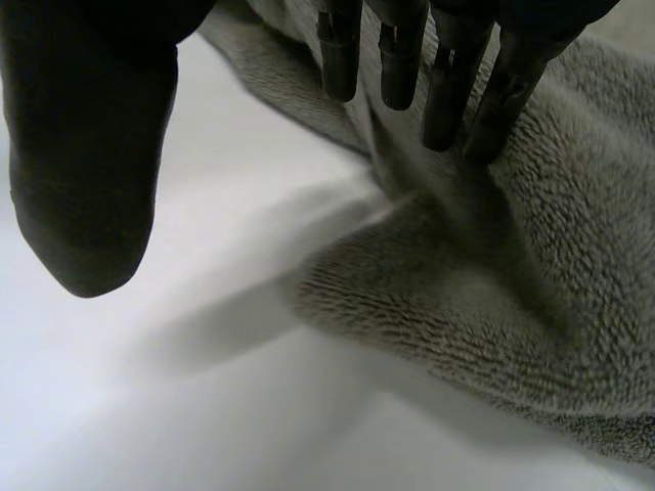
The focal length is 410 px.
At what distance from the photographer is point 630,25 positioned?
0.54 metres
